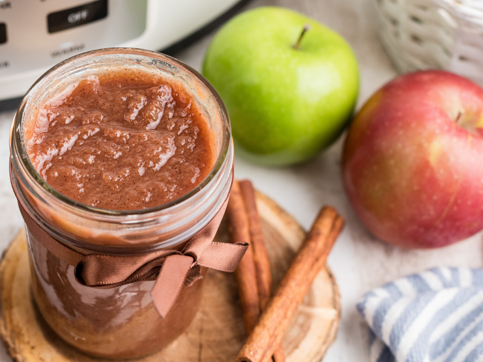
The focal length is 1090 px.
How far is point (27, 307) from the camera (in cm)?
45.3
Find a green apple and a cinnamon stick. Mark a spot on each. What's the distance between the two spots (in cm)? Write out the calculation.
Green apple: at (283, 84), depth ≈ 47.3 cm
Cinnamon stick: at (263, 288), depth ≈ 45.4 cm
Gap across the image ≈ 8.8 cm
Depth gap = 47.3 − 45.4 = 1.9 cm
Straight-line distance = √(gap across the image² + depth gap²) = √(8.8² + 1.9²) = 9.0 cm
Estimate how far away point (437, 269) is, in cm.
47.2
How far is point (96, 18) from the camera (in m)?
0.470
